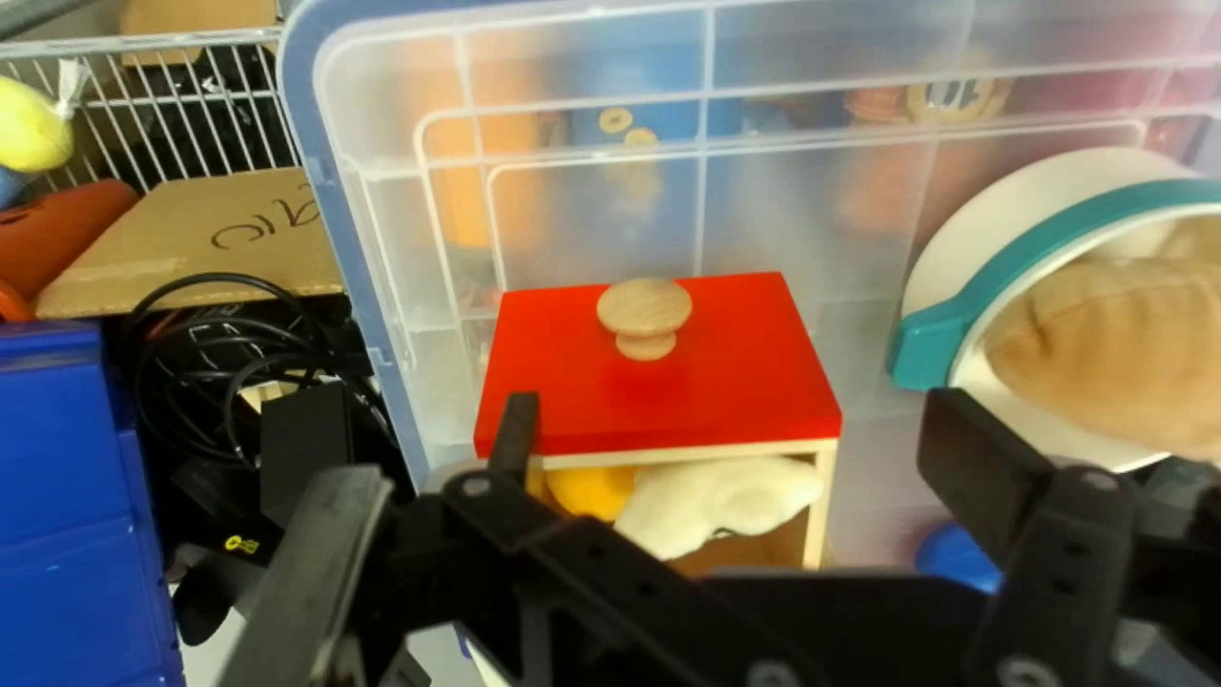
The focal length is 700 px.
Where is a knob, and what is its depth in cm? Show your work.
Location: (645, 306)
Edges: (598, 319), (688, 319)
Size in pixels = 688 - 598 = 90 px
Actual size: about 3.0 cm
Distance from the camera = focal length * actual size / size in pixels = 700 * 3.0 / 90 = 23.3 cm
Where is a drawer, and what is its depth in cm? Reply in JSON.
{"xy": [706, 392], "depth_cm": 22.8}
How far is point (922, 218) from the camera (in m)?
0.287
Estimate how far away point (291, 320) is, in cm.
46.3
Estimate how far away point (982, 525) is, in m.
0.133
